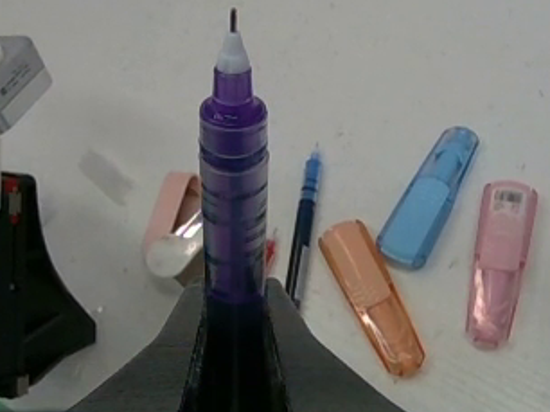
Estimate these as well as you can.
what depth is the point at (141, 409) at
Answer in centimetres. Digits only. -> 8.4
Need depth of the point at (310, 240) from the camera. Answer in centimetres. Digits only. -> 39.1
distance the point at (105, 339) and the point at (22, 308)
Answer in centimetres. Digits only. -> 10.2
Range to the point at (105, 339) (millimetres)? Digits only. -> 397
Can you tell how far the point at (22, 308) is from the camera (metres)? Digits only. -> 0.300
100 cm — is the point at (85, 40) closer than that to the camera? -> Yes
